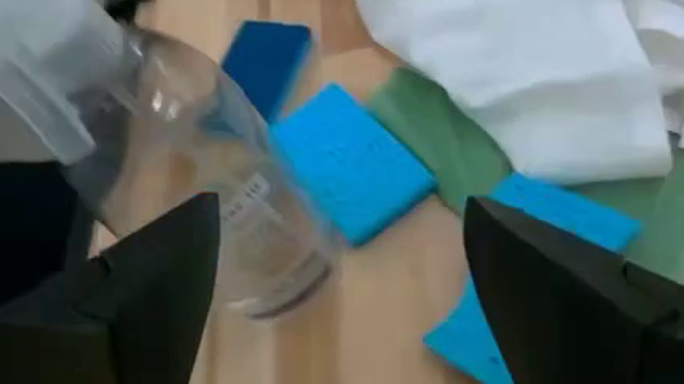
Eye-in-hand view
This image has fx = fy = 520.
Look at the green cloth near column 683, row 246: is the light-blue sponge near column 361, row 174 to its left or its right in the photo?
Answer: Left.
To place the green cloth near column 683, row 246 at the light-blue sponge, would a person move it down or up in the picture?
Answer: Up.
